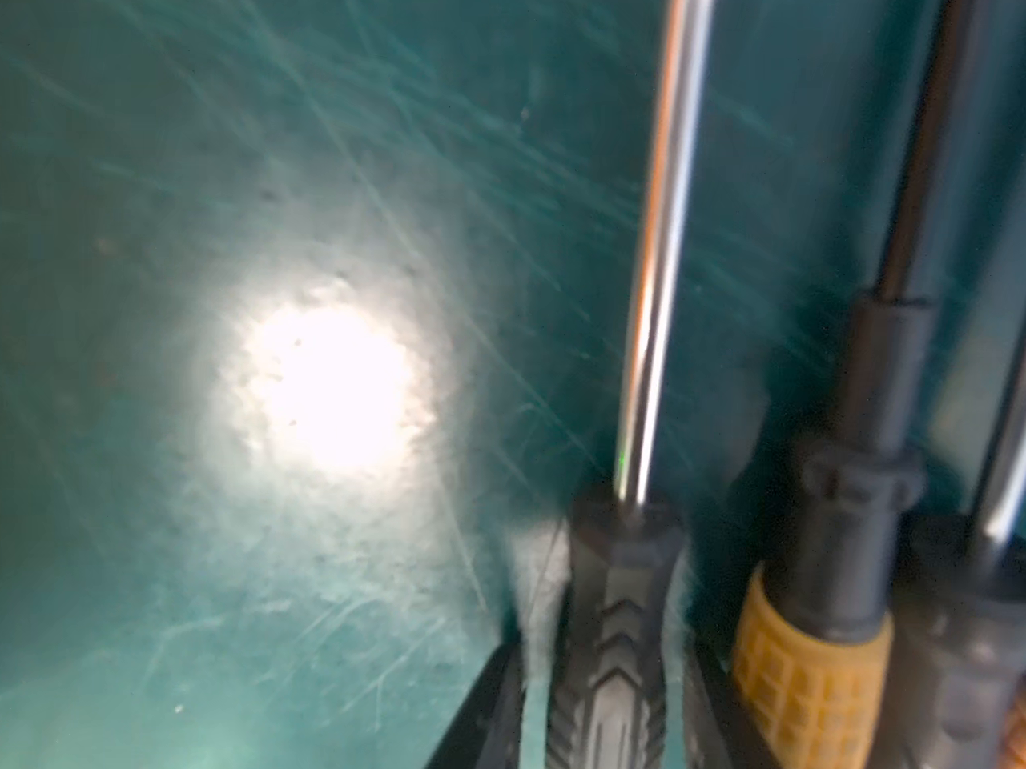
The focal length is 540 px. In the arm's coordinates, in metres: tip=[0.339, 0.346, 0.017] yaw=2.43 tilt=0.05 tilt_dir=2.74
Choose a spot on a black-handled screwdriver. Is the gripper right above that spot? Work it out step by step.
Black-handled screwdriver: pixel (609, 632)
Going straight down, the gripper lands at: (590, 701)
Error right in the picture ≈ 0.002 m
Error up in the picture ≈ 0.027 m
Picture right, in the arm's axes = (cos(yaw), sin(yaw)) = (cos(2.43), sin(2.43)) = (-0.757, 0.653)
Picture up, in the arm's axes = (-sin(yaw), cos(yaw)) = (-0.653, -0.757)
Move = error right × picture right + error up × picture up = 0.002 × (-0.757, 0.653) + 0.027 × (-0.653, -0.757) = (-0.019, -0.019) m
Goal = tip + move = (0.339, 0.346) + (-0.019, -0.019) = (0.320, 0.327) m
Length of the move = √((-0.019)² + (-0.019)²) = 0.027 m
Lined up (within 0.02 m)? 0.027 ≥ 0.02, so no
